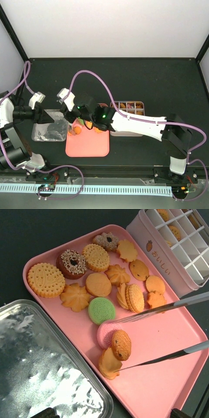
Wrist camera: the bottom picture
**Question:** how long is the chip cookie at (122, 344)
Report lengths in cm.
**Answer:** approx. 4 cm

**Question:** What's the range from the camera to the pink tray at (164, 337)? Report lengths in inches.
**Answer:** approx. 13 in

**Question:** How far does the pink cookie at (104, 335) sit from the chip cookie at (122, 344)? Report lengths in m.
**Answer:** approx. 0.03 m

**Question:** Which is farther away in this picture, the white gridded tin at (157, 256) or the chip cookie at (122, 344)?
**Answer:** the white gridded tin

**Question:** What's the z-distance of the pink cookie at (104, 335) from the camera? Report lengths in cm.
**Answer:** approx. 26 cm

